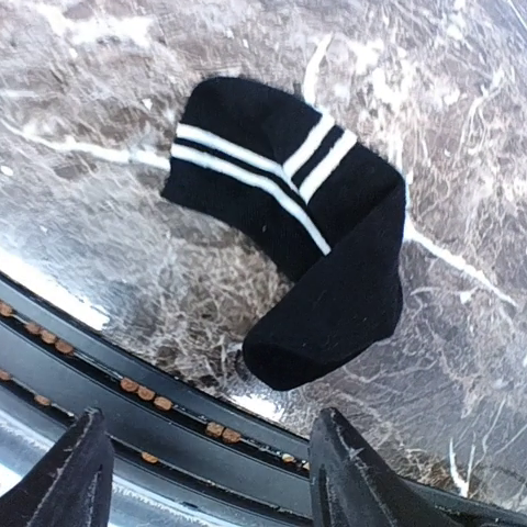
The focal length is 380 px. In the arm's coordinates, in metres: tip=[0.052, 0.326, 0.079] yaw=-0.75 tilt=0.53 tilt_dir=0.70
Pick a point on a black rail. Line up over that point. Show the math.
Black rail: at (88, 373)
Spot straight below the gripper: (200, 393)
Offset right in the image ≈ -0.050 m
Offset up in the image ≈ 0.008 m
Image right, in the arm's axes = (cos(yaw), sin(yaw)) = (cos(-0.75), sin(-0.75)) = (0.732, -0.682)
Image up, in the arm's axes = (-sin(yaw), cos(yaw)) = (0.682, 0.732)
Move = offset right × image right + offset up × image up = -0.050 × (0.732, -0.682) + 0.008 × (0.682, 0.732) = (-0.031, 0.040) m
Target = tip + move = (0.052, 0.326) + (-0.031, 0.040) = (0.021, 0.366) m
Length of the move = √((-0.031)² + 0.040²) = 0.051 m
Lined up before the move (within 0.02 m)? 0.051 ≥ 0.02, so no
